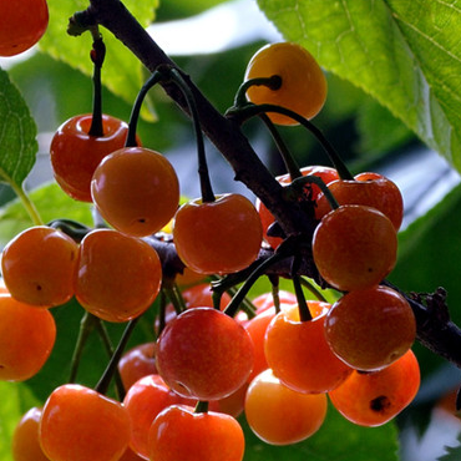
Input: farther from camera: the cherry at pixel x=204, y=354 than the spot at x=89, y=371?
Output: Nope.
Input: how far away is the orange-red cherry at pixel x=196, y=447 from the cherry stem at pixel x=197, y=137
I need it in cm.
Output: 5.9 cm.
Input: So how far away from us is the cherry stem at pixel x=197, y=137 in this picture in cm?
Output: 26.0 cm.
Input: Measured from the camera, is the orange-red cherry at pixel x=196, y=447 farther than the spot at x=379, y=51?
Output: Nope.
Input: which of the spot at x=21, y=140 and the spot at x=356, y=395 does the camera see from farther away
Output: The spot at x=21, y=140.
